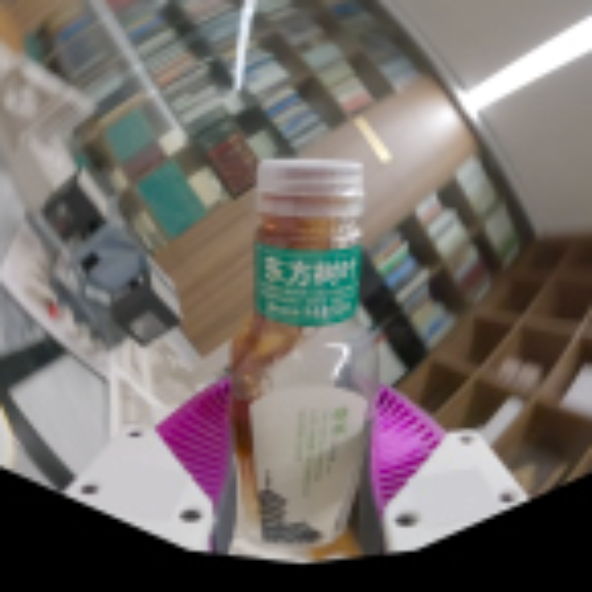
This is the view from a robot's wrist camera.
[request] closer to camera: pixel (x=561, y=430) or pixel (x=63, y=22)?
[reply] pixel (x=561, y=430)
[request] closer to camera: pixel (x=418, y=42) or pixel (x=549, y=100)?
[reply] pixel (x=549, y=100)
[request] closer to camera: pixel (x=569, y=357) or pixel (x=524, y=349)?
[reply] pixel (x=569, y=357)
